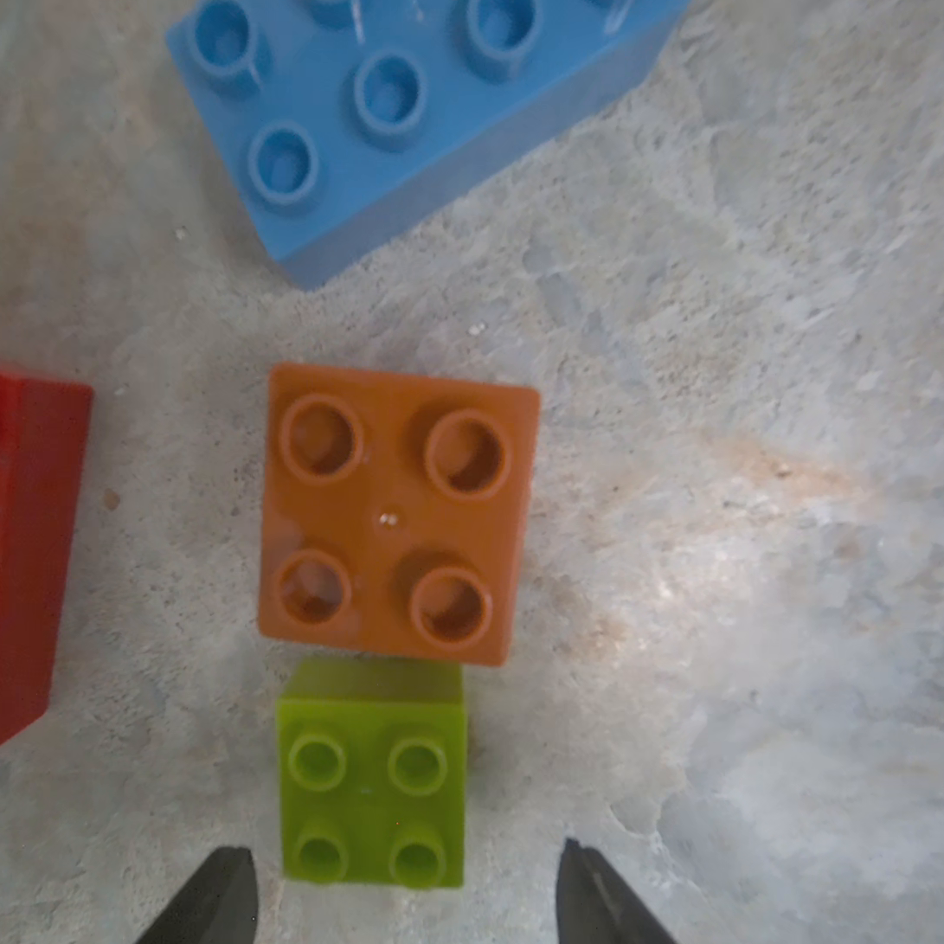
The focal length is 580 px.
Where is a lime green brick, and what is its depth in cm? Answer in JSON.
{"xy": [373, 776], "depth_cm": 9.1}
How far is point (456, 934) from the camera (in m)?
0.117
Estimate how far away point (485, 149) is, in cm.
8.3
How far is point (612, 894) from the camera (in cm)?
7.8
